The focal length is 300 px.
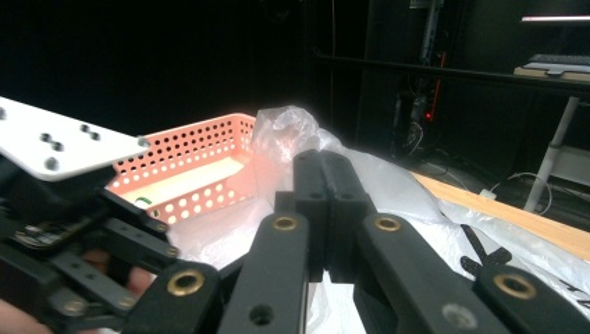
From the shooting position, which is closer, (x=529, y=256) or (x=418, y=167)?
(x=529, y=256)

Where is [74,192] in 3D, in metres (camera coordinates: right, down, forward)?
(-0.112, 0.013, 0.152)

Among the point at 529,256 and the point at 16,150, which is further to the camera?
the point at 529,256

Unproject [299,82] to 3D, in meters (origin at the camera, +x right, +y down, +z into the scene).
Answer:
(0.028, -0.426, 1.534)

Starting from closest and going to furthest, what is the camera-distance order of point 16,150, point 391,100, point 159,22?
point 16,150, point 159,22, point 391,100

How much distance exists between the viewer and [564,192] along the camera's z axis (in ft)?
4.67

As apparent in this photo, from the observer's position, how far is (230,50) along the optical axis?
134.3cm

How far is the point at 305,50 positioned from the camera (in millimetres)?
1462

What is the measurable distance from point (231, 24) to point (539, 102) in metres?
1.45

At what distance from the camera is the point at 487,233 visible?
366 mm

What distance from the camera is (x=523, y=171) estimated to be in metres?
1.52

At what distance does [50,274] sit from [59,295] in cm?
1.1

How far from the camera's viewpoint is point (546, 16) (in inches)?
47.00

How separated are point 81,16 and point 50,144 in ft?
3.44

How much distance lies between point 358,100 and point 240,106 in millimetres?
580

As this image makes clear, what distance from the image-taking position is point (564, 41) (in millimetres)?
1390

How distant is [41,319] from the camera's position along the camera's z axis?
140 mm

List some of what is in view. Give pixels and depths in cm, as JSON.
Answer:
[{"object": "basket", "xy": [209, 146], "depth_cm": 55.3}]
